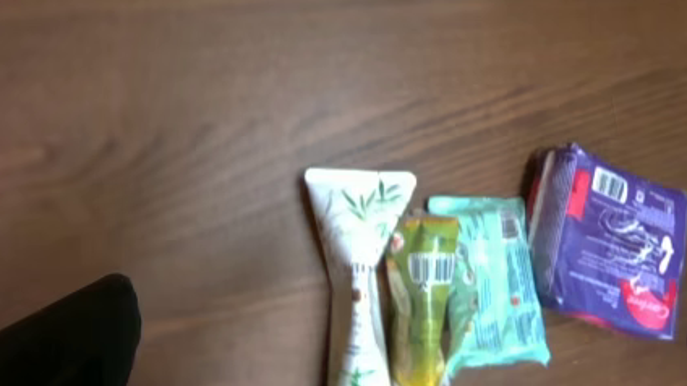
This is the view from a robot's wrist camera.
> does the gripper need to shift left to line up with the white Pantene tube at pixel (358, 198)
Yep.
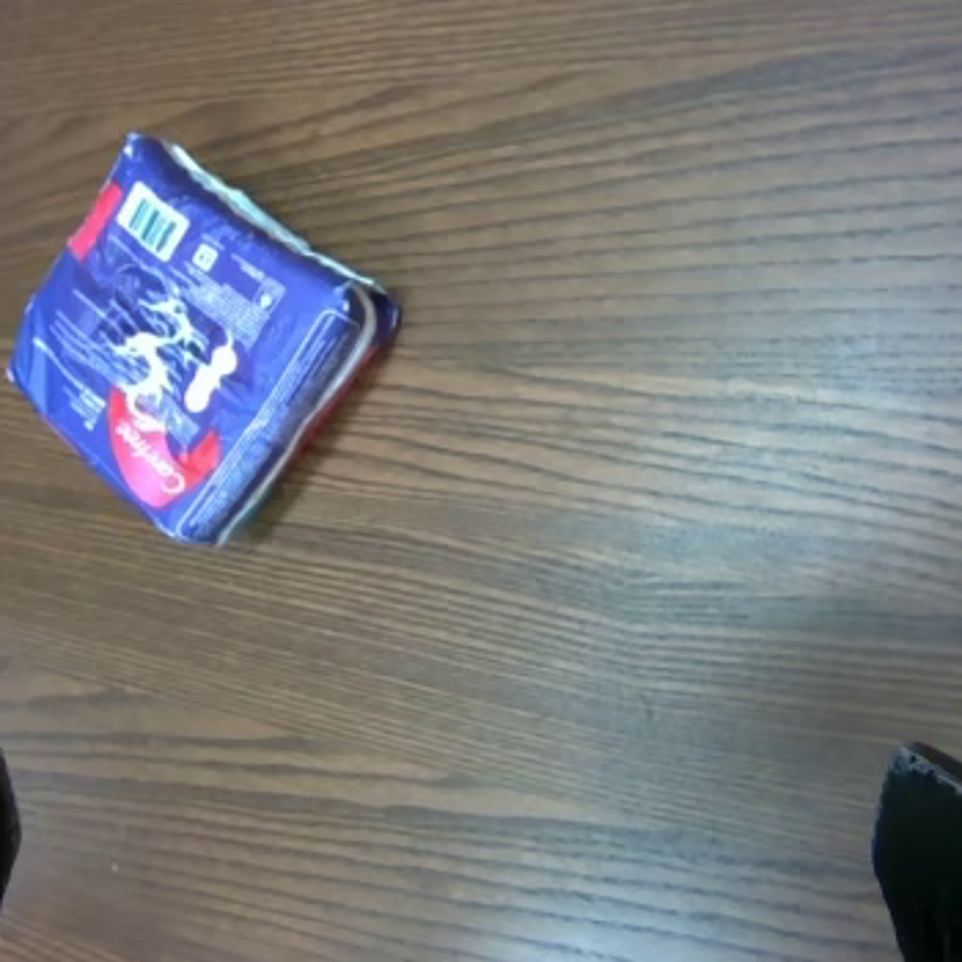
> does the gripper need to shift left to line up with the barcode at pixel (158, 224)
Yep.
